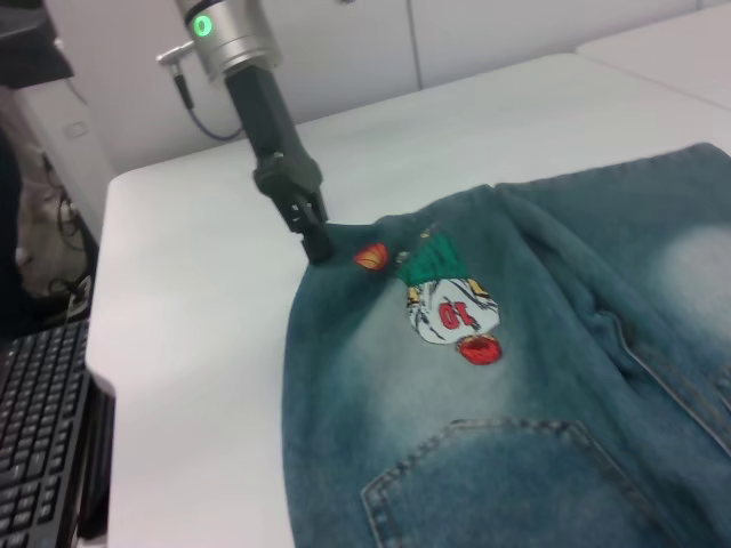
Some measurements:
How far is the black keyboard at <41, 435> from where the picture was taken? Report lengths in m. 0.691 metres
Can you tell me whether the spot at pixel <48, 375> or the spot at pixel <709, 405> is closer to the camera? The spot at pixel <709, 405>
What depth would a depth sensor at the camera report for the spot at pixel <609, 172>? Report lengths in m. 0.562 metres
